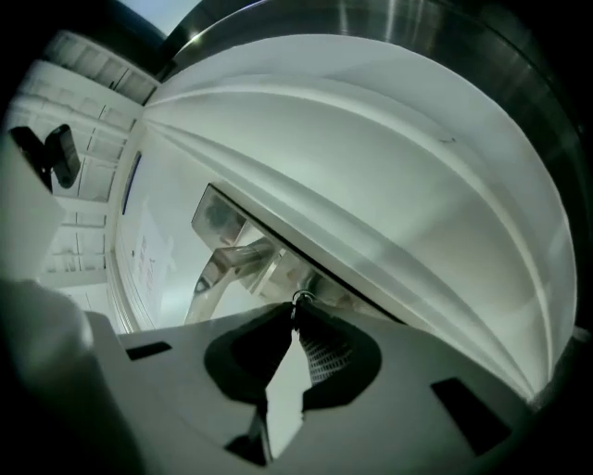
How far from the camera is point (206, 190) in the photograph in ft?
0.580

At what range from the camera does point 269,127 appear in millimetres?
100

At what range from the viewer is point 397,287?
8.2 centimetres

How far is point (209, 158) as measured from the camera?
0.460 feet

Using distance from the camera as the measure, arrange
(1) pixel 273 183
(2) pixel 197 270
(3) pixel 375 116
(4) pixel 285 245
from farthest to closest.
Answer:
(2) pixel 197 270
(4) pixel 285 245
(1) pixel 273 183
(3) pixel 375 116

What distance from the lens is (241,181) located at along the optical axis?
0.123m

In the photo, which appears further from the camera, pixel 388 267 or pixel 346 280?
pixel 346 280

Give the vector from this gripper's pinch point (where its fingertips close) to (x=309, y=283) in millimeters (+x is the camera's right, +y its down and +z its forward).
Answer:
(18, -10, 17)

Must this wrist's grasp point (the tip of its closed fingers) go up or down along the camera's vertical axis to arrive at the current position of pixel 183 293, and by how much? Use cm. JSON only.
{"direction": "down", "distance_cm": 5.4}

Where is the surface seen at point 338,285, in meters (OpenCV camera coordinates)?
(0.036, 0.043, 0.116)

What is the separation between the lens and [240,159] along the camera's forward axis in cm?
12.0

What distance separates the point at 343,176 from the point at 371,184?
0.72 inches

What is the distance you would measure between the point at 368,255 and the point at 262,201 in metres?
0.093

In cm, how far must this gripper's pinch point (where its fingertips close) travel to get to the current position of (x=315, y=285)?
2.9

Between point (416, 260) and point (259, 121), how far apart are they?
0.163 m

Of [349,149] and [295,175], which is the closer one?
[349,149]

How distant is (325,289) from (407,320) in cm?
8.3

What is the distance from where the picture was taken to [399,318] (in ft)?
0.324

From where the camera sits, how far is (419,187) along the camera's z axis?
65mm

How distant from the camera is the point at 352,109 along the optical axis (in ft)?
0.233

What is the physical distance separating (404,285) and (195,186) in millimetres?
290

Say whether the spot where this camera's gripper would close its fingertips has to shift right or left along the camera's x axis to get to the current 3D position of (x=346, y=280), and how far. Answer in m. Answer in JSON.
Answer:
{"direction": "right", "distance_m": 0.050}

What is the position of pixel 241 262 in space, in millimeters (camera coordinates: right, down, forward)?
(-45, 21, 108)

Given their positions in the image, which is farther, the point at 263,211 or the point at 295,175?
the point at 263,211

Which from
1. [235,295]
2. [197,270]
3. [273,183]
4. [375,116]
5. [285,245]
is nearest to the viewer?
[375,116]

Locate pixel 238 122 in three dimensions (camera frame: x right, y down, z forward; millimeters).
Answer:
(-59, -113, 112)

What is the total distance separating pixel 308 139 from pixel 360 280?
0.393ft
